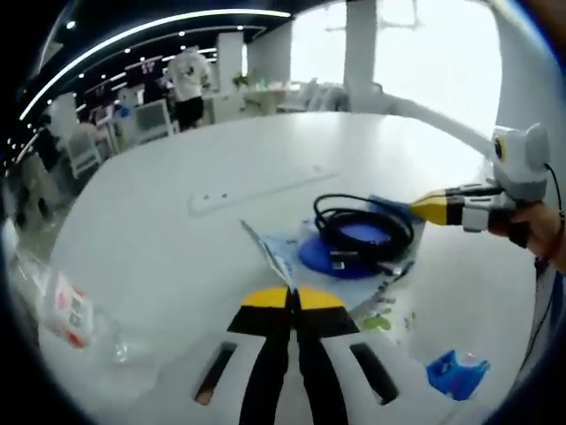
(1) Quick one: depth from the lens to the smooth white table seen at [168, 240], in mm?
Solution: 223 mm
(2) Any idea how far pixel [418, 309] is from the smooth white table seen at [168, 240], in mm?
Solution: 331 mm
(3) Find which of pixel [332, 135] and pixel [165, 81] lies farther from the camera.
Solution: Pixel [165, 81]
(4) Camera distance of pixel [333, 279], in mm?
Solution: 143 mm
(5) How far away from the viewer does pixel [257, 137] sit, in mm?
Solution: 551 mm
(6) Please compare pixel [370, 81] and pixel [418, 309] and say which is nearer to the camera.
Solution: Pixel [418, 309]
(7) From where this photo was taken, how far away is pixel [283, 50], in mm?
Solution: 3346 mm
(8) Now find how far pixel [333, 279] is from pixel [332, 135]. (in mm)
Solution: 549 mm
